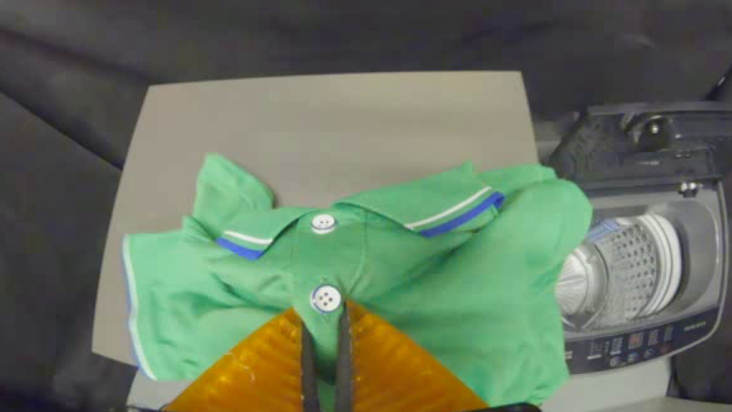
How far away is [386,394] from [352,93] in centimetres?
29.4

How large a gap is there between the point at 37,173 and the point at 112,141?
11.30 inches

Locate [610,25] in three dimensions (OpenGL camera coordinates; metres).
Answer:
(0.525, 0.399, -0.655)

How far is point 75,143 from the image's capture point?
3.090 feet

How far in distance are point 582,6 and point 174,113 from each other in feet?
2.424

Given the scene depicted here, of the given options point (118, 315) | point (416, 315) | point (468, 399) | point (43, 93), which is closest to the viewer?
point (468, 399)

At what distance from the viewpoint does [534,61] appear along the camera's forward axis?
0.796m

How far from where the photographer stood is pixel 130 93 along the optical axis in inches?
33.96

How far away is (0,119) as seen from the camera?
661 mm

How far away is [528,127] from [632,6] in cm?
60.8

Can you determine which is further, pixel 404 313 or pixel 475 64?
pixel 475 64

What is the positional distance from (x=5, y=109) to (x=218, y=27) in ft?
1.986

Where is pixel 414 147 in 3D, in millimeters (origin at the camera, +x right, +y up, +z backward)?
(38, 51, -313)

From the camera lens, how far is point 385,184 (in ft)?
0.992

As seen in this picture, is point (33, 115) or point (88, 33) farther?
point (33, 115)

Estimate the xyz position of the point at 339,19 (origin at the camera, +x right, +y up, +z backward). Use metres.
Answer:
(-0.044, 0.388, -0.674)

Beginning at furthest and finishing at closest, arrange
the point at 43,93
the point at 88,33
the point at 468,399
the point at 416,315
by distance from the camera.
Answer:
1. the point at 43,93
2. the point at 88,33
3. the point at 416,315
4. the point at 468,399

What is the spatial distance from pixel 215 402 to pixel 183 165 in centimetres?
27.9

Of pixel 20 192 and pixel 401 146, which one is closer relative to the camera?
pixel 401 146

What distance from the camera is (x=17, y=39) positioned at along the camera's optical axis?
56.2 cm

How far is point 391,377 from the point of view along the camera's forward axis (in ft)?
0.331

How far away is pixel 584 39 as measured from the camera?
0.707m

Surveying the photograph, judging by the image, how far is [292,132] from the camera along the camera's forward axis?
324 millimetres
